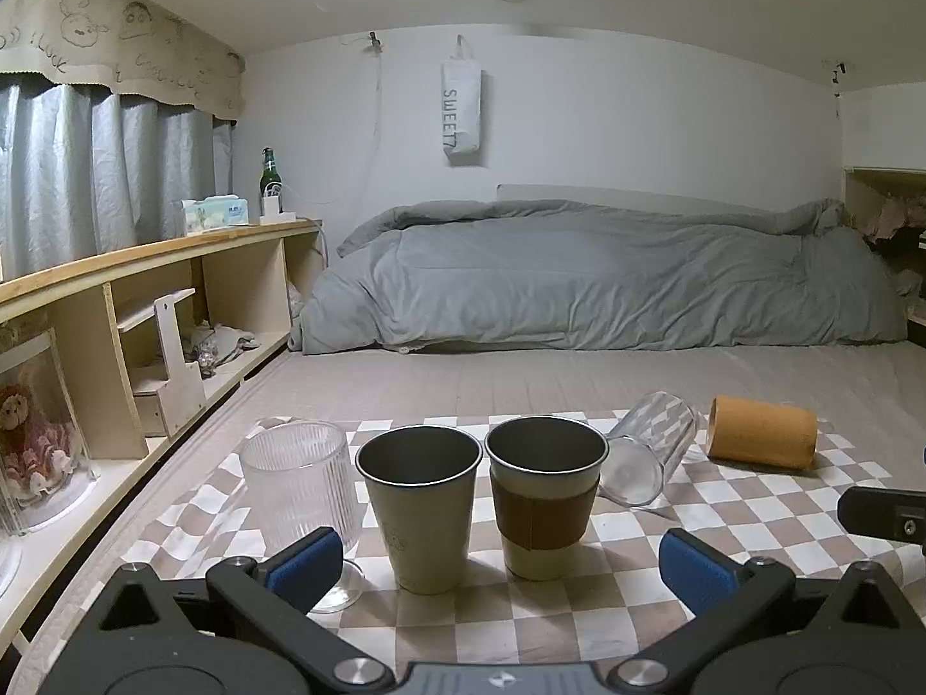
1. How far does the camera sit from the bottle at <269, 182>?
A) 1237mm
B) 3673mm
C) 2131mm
A) 1237mm
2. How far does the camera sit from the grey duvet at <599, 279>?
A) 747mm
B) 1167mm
B) 1167mm
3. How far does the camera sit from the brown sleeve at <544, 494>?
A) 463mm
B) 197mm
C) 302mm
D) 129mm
C) 302mm
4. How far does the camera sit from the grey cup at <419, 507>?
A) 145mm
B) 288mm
B) 288mm
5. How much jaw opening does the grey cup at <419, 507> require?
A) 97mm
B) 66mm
B) 66mm
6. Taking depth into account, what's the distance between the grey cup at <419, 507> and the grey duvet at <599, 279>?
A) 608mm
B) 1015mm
B) 1015mm
